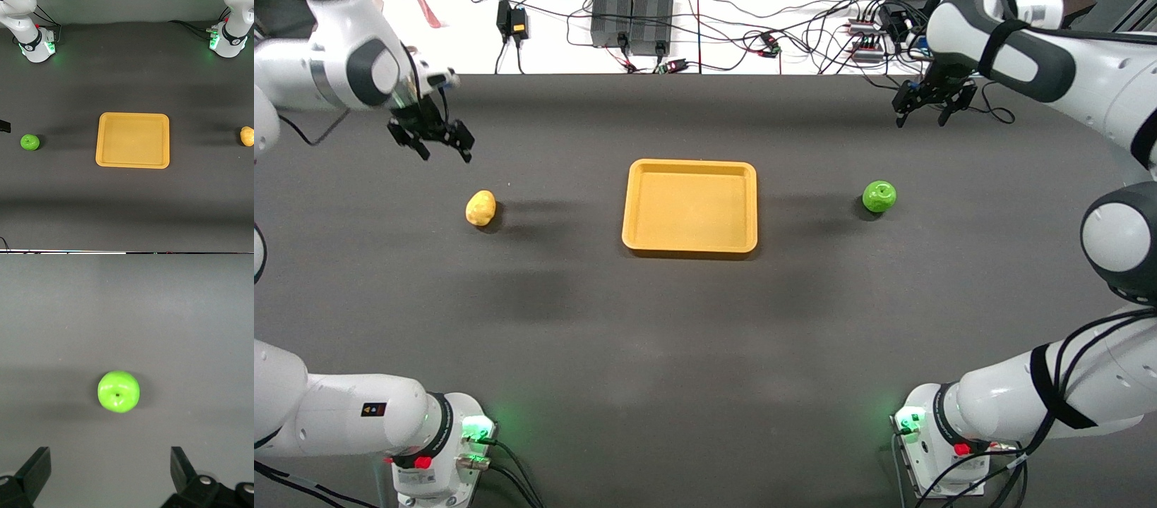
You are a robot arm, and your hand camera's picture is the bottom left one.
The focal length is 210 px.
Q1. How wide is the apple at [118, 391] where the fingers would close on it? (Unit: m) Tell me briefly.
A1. From the image, the width of the apple at [118, 391] is estimated at 0.074 meters.

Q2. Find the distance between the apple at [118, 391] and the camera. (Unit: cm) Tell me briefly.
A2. The distance from the camera to the apple at [118, 391] is 34.5 centimeters.

